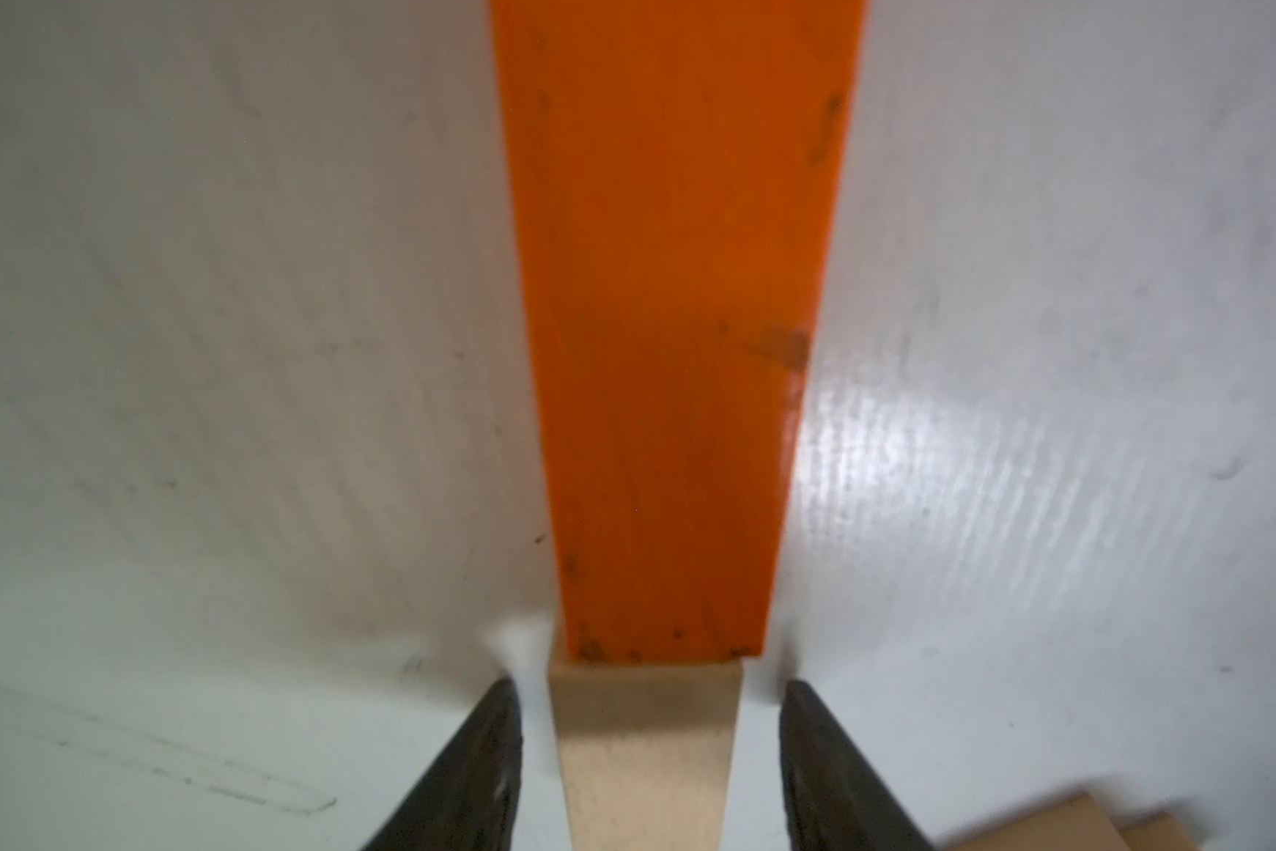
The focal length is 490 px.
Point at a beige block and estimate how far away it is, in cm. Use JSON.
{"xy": [647, 722], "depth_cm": 7.6}
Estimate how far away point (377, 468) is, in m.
0.070
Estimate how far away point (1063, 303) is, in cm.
6.1
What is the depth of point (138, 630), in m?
0.083
